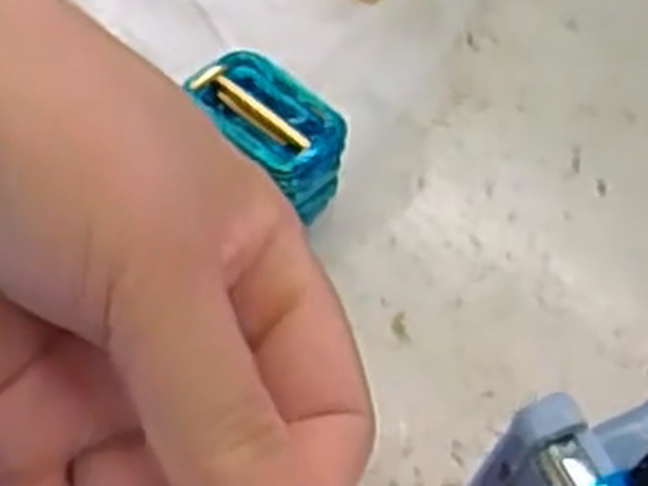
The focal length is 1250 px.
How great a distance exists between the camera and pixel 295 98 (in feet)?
1.17

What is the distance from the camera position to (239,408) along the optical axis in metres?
0.22

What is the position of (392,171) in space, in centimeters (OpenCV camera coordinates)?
(2.1, -2.2, 38.6)

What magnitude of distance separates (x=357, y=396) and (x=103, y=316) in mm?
65

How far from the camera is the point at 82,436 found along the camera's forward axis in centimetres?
25.8

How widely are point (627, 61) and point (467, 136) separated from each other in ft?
0.21

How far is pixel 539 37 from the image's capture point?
42.2cm

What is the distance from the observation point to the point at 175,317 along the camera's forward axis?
0.694 ft

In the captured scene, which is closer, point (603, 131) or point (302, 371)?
point (302, 371)

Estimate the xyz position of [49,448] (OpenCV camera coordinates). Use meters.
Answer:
(-0.056, 0.041, 0.257)

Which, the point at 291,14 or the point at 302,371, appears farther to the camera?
the point at 291,14

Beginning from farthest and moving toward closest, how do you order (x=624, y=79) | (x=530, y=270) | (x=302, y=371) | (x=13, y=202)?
(x=624, y=79) > (x=530, y=270) > (x=302, y=371) > (x=13, y=202)

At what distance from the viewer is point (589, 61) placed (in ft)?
1.37

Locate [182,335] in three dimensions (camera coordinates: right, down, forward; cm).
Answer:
(-2.4, 1.5, 21.2)

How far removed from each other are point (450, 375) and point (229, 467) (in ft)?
0.51

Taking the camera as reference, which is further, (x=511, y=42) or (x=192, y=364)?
(x=511, y=42)

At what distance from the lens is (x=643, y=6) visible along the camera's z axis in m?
0.44

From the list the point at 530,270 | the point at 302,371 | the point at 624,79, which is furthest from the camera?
the point at 624,79

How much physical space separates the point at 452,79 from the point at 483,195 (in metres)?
0.05

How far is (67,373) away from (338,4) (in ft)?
0.71

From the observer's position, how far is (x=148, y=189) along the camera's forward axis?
0.697 feet

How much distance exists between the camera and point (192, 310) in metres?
0.21

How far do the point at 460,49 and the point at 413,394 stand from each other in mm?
129
